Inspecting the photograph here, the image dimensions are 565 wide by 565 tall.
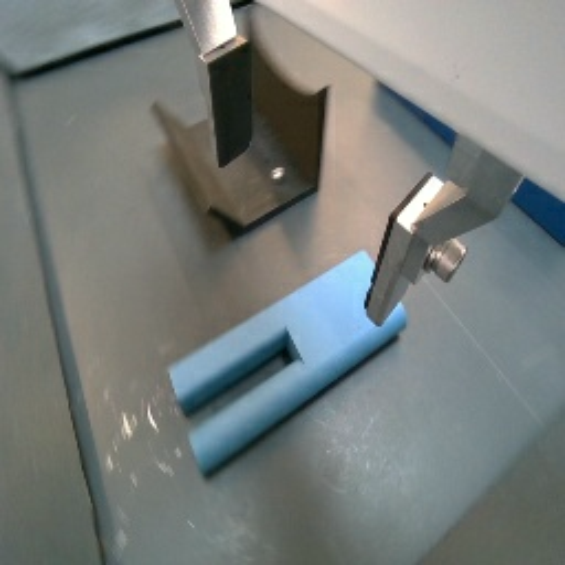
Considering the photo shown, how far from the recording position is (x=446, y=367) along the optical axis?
9.16 inches

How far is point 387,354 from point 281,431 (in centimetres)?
8.3

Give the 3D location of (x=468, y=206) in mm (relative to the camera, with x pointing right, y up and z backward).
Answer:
(52, 16, -92)

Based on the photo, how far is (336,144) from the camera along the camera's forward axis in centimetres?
34.1

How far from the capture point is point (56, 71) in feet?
1.326

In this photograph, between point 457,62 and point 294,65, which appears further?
point 294,65

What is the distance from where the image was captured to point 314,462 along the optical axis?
20.6 centimetres

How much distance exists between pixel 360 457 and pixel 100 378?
173 mm

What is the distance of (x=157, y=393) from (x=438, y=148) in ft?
0.997

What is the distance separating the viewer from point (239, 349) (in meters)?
0.217

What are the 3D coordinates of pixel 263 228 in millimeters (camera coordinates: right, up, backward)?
(-10, 35, -291)

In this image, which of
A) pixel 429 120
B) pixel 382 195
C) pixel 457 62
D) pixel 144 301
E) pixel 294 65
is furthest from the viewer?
pixel 294 65

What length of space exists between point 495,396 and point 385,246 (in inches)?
6.44

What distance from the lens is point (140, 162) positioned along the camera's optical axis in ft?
1.084

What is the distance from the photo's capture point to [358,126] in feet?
1.163

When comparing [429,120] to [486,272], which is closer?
[486,272]

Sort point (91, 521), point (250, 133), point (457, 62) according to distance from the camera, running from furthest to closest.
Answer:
point (91, 521)
point (250, 133)
point (457, 62)

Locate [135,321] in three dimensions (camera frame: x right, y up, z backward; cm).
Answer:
(-10.2, -2.0, -25.0)

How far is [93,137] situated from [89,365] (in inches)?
7.84

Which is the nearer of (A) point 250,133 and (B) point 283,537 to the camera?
(A) point 250,133

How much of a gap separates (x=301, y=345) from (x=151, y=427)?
0.101 m

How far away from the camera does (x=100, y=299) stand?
259mm

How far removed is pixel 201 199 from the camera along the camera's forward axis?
255mm
